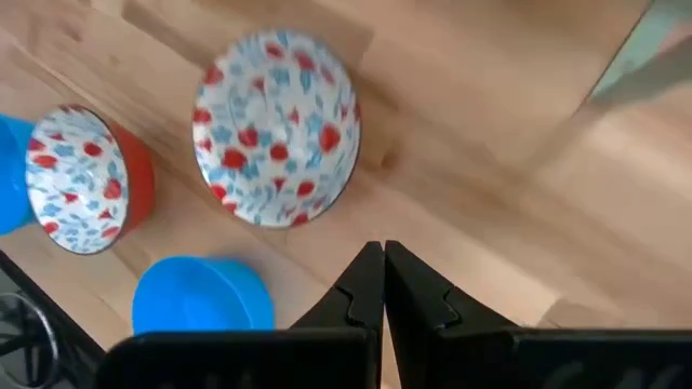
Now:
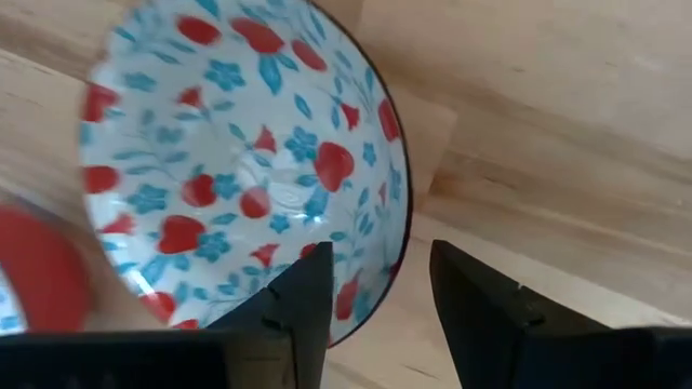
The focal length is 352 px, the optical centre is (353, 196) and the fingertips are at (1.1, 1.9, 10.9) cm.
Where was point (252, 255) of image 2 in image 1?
[271, 180]
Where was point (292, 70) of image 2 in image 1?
[317, 81]
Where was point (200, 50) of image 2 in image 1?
[272, 61]
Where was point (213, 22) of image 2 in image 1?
[283, 49]
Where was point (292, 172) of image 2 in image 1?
[304, 136]
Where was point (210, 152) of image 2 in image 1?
[260, 117]
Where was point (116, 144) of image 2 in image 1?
[213, 100]
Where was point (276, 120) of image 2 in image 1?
[302, 106]
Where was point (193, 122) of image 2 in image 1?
[255, 98]
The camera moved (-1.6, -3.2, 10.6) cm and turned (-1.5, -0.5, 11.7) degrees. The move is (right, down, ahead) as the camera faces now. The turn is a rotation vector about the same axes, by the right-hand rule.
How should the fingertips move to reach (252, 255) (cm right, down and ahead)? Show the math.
Same point in image 1: (271, 180)
Lens distortion: small
Without the rotation = (271, 180) rotated by (1.5, 0.5, -11.7) degrees = (272, 188)
Shift in y = 188 − 255 = -67 px
Pixels from centre = 188 − 196 = -8 px
Depth = (focal length × move down − pixels from centre × move ahead) ÷ shift = (352 × (-3.2) − (-8) × 10.6) ÷ (-67) = (-1126.4 − (-84.8)) ÷ (-67) = -1041.6 ÷ (-67) = 15.5 cm
Right of the camera = (x − centre x) × depth ÷ focal length = (252 − 353) × 15.5 ÷ 352 = -4.4 cm
Down from the camera = (y − centre y) × depth ÷ focal length = (255 − 196) × 15.5 ÷ 352 = 2.6 cm
Offset = (right, down, depth) − fingertips = (-4.4, 2.6, 15.5) − (1.1, 1.9, 10.9) = (-5.5, 0.7, 4.6) cm
Would closing now pinch that exact spot? no
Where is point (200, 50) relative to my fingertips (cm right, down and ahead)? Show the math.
Same point in image 1: (272, 61)
Lens distortion: small
Without the rotation = (272, 61) rotated by (1.5, 0.5, -11.7) degrees = (248, 70)
Shift in x = 248 − 200 = 48 px
Pixels from centre = 248 − 353 = -105 px
Depth = (focal length × move right − pixels from centre × move ahead) ÷ shift = (352 × (-1.6) − (-105) × 10.6) ÷ 48 = (-563.2 − (-1113)) ÷ 48 = 549.8 ÷ 48 = 11.5 cm
Right of the camera = (x − centre x) × depth ÷ focal length = (200 − 353) × 11.5 ÷ 352 = -5.0 cm
Down from the camera = (y − centre y) × depth ÷ focal length = (50 − 196) × 11.5 ÷ 352 = -4.8 cm
Offset = (right, down, depth) − fingertips = (-5.0, -4.8, 11.5) − (1.1, 1.9, 10.9) = (-6.1, -6.7, 0.6) cm
Would closing now pinch that exact spot? no
